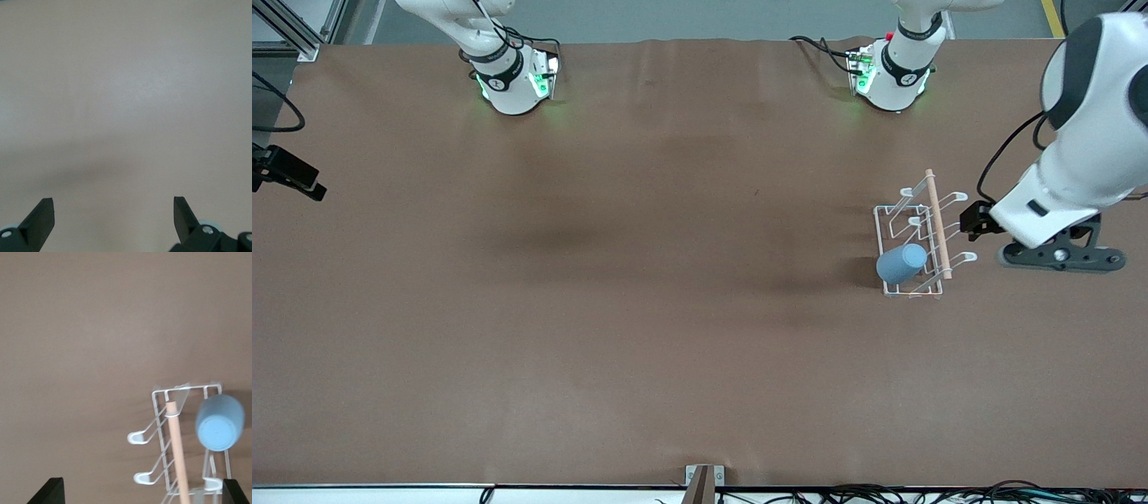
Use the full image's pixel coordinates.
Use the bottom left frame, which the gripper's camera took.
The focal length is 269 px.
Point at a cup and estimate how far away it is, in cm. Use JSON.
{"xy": [219, 422], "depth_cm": 36.4}
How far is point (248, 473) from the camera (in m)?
0.541
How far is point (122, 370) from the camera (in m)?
0.548
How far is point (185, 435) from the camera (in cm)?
55.0
